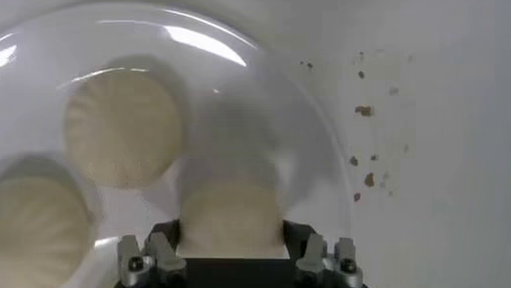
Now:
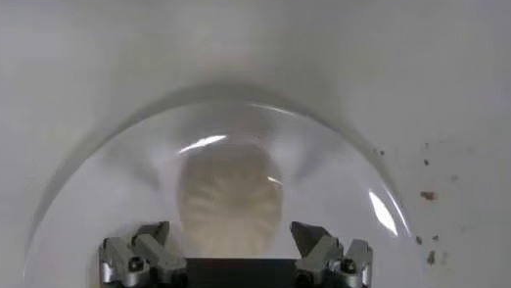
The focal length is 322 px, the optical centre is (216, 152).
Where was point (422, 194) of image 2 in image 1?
[357, 110]
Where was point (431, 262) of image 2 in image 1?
[369, 184]
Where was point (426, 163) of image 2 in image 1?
[361, 75]
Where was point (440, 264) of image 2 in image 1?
[379, 187]
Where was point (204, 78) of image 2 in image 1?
out of view
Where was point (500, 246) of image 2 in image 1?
[447, 165]
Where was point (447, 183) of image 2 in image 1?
[387, 98]
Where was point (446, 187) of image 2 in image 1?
[386, 102]
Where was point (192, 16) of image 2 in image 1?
out of view
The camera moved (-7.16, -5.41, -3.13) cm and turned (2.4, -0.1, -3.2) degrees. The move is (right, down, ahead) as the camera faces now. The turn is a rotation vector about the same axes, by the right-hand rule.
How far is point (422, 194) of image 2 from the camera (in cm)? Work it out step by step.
Same point in image 1: (357, 110)
Lens distortion: small
Without the rotation = (357, 110) rotated by (-2.4, 0.1, 3.2) degrees = (359, 132)
Disparity in x = 359 - 422 = -63 px
Pixels from centre = 359 - 216 = 143 px
Depth = (focal length × move right - pixels from centre × move ahead) / disparity = (322 × (-7.16) - 143 × (-3.13)) / (-63) = (-2305.52 - (-447.59)) / (-63) = -1857.93 / (-63) = 29.5 cm
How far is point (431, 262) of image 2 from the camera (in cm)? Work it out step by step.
Same point in image 1: (369, 184)
Lens distortion: small
Without the rotation = (369, 184) rotated by (-2.4, 0.1, 3.2) degrees = (368, 206)
Disparity in x = 368 - 431 = -63 px
Pixels from centre = 368 - 216 = 152 px
Depth = (focal length × move right - pixels from centre × move ahead) / disparity = (322 × (-7.16) - 152 × (-3.13)) / (-63) = (-2305.52 - (-475.76)) / (-63) = -1829.76 / (-63) = 29.0 cm
